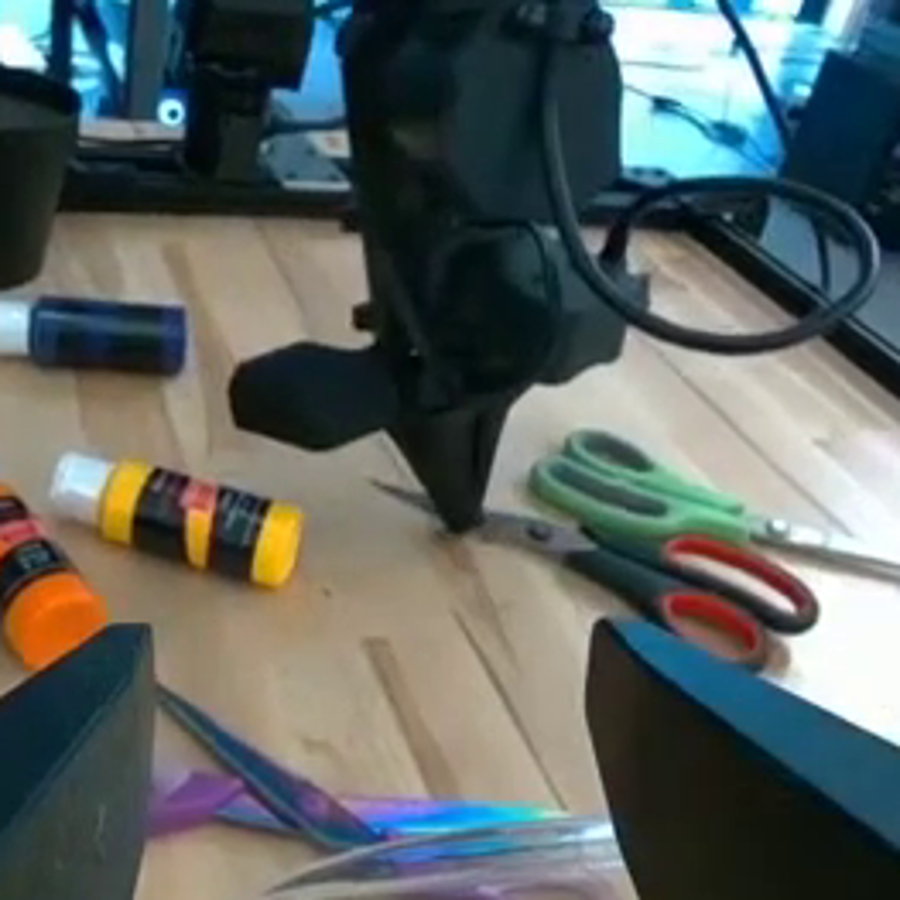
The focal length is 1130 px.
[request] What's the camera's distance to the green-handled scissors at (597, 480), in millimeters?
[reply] 533 mm
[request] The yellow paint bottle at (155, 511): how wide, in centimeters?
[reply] 3.2 cm
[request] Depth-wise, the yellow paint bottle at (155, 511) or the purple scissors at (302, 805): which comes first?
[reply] the purple scissors
